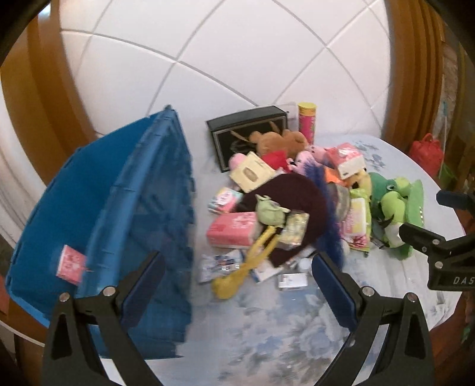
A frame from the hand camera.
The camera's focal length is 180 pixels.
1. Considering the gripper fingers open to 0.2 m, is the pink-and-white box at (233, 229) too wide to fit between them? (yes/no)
No.
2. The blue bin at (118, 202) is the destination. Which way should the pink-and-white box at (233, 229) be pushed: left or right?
Left.
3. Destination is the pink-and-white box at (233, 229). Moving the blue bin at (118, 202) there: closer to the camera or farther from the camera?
Farther.
